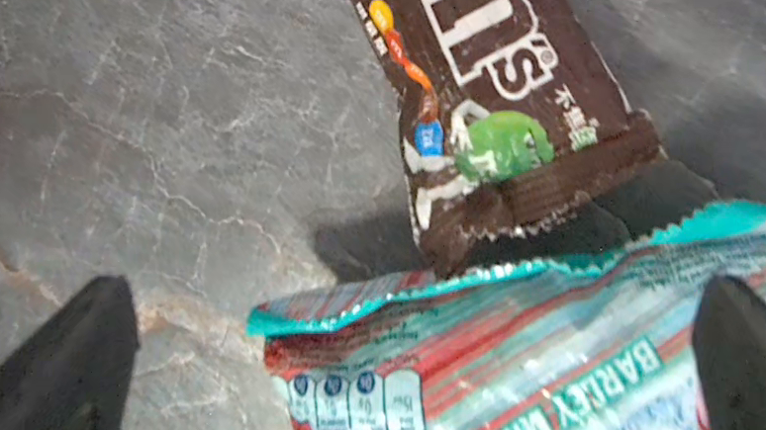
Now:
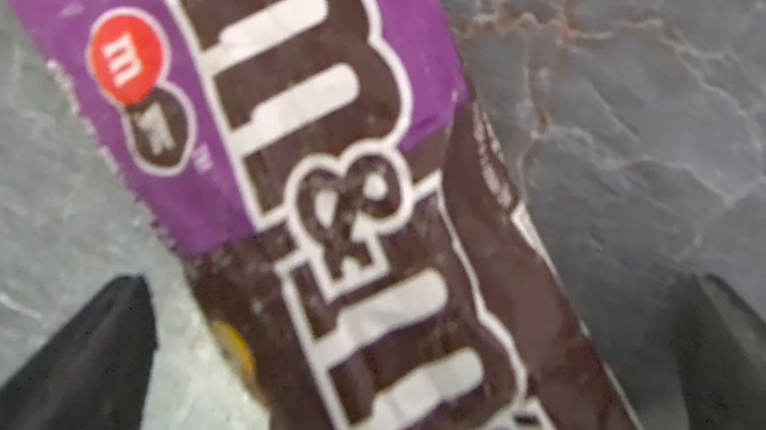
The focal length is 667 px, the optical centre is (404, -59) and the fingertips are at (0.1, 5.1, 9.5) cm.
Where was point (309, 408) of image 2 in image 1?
[421, 26]
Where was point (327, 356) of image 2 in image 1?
out of view
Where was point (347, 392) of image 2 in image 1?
[441, 17]
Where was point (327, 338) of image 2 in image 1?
out of view
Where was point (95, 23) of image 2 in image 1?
out of view
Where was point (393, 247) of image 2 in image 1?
out of view
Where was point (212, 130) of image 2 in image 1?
out of view
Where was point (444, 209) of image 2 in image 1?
out of view
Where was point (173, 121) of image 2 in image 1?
out of view
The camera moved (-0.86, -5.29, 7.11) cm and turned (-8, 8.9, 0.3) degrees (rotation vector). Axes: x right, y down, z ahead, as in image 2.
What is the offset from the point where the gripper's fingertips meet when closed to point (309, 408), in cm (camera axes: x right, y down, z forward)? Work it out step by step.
In image 1: (421, 26)
Lens distortion: small
Without the rotation = (421, 26) rotated by (8, -8.9, -0.3) degrees = (317, -67)
Shift in y = -67 − 408 = -475 px
Pixels from centre = -67 − (-59) = -8 px
Depth = (focal length × move down − pixels from centre × move ahead) ÷ shift = (667 × (-5.29) − (-8) × 7.11) ÷ (-475) = (-3528.43 − (-56.88)) ÷ (-475) = -3471.55 ÷ (-475) = 7.3 cm
Right of the camera ≈ -1.1 cm
Down from the camera ≈ 4.8 cm
From the fingertips = (right, down, depth) − fingertips = (-1.1, 4.8, 7.3) − (0.1, 5.1, 9.5) = (-1.2, -0.3, -2.2) cm
Between the fingers? maybe
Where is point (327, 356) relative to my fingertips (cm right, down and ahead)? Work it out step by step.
In image 1: out of view, so can't triangulate
Depth ≈ 8.1 cm
Right of the camera ≈ -0.9 cm
Down from the camera ≈ 4.7 cm
From the fingertips = (right, down, depth) − fingertips = (-0.9, 4.7, 8.1) − (0.1, 5.1, 9.5) = (-1.0, -0.4, -1.4) cm
Between the fingers? yes
